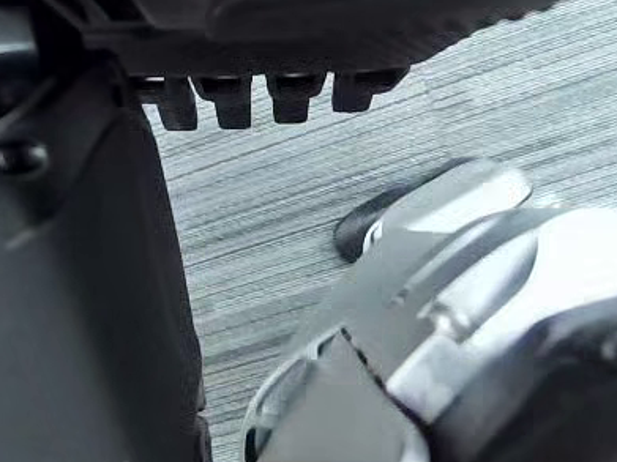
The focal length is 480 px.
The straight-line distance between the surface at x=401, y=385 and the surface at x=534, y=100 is 59.4 cm.
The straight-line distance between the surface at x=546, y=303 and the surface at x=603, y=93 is 61.0 cm.
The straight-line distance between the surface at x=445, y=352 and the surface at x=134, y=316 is 6.7 cm.
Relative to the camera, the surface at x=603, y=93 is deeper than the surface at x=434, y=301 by 48.9 cm.
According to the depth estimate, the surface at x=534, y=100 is 60.7 cm from the camera.
